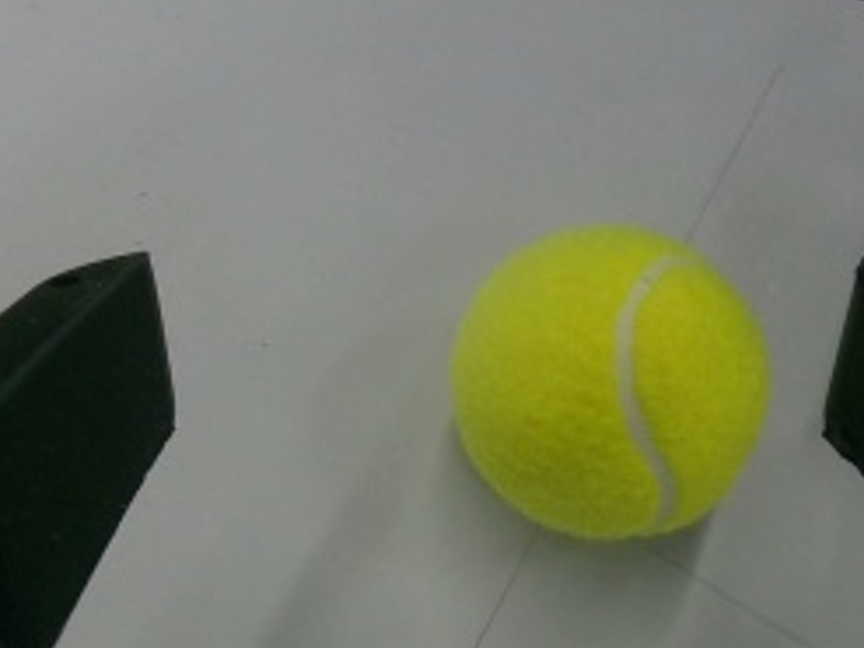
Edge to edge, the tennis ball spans 0.061 m.
